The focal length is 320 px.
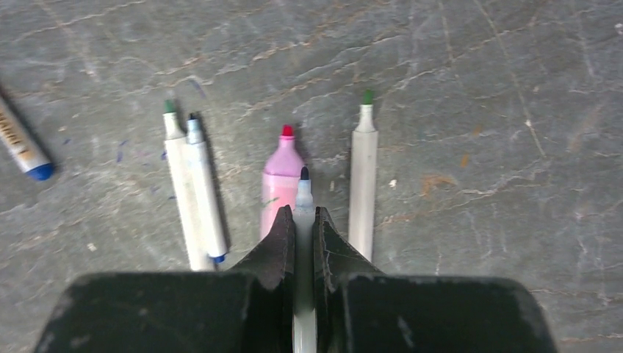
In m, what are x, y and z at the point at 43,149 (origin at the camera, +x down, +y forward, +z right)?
(-0.016, 0.184, -0.155)

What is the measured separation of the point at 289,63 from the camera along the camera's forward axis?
0.522 ft

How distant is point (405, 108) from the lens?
0.161m

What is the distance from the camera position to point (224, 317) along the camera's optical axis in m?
0.032

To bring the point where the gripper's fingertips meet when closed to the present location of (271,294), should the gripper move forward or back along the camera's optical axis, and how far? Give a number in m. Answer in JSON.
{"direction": "back", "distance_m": 0.105}

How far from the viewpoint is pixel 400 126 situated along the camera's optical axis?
0.163 meters

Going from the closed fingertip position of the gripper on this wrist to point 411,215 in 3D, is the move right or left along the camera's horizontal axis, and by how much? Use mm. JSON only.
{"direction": "right", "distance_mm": 58}

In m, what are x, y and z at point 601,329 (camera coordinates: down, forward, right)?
(0.090, 0.187, 0.172)

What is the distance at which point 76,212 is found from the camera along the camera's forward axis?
0.193m

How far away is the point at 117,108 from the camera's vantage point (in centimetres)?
17.3

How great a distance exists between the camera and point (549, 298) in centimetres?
18.4

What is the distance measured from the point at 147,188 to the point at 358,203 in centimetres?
12.2

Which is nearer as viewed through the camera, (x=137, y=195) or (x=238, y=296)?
(x=238, y=296)

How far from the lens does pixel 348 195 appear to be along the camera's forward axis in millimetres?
176

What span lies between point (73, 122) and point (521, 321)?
21.7cm

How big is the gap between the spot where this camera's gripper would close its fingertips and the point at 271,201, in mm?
28

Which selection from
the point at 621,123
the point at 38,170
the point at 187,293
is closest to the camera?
the point at 187,293

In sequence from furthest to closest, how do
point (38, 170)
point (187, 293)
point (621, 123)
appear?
1. point (38, 170)
2. point (621, 123)
3. point (187, 293)

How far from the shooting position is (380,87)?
0.159 metres

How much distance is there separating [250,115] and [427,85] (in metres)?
0.091

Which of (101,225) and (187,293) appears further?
(101,225)

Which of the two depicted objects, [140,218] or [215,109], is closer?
[215,109]

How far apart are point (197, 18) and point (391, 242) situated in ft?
0.514

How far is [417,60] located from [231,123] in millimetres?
100

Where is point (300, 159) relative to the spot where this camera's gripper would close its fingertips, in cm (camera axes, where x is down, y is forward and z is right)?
(-2.6, 1.9, -0.3)

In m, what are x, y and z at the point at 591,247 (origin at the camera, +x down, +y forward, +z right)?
(0.038, 0.173, 0.155)

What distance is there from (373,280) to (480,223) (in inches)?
6.53
